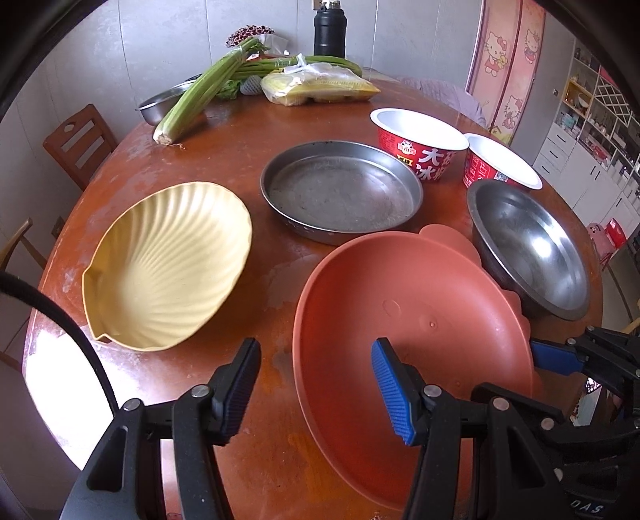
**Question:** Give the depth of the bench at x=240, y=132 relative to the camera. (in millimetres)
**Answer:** 297 mm

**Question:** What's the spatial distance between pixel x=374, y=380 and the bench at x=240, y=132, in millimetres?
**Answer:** 350 mm

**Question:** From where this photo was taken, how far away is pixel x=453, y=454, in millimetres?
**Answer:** 46 mm

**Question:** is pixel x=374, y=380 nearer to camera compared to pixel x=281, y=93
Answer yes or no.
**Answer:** yes

